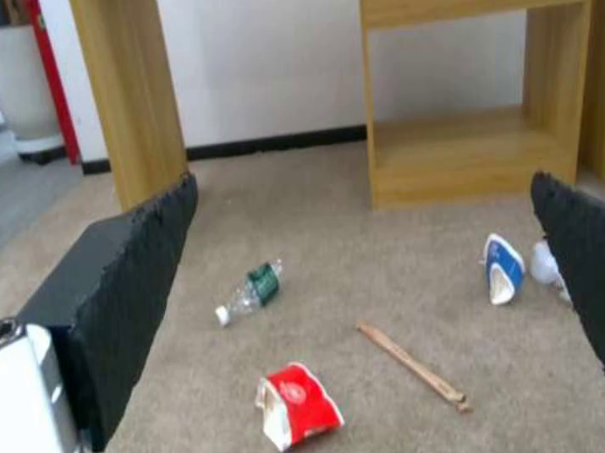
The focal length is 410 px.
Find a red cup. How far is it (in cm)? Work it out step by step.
Pixel: (296, 404)
Edges: (278, 371), (309, 438)
Apparent size = √((309 - 278)² + (438 - 371)²) = 74 px
True size ≈ 12.3 cm
Distance = focal length · true size / apparent size = 410 · 12.3 / 74 = 68.1 cm
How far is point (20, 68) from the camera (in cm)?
181.5
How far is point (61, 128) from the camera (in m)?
1.852
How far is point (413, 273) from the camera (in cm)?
96.1
